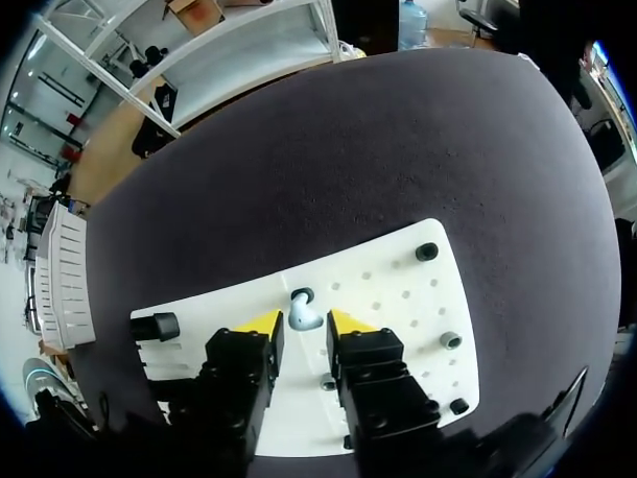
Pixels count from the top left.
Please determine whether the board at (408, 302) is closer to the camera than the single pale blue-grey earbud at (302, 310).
Nope.
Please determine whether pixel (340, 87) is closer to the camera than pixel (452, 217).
Nope.
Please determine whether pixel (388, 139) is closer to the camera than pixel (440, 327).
Nope.
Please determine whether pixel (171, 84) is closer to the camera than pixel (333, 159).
Nope.
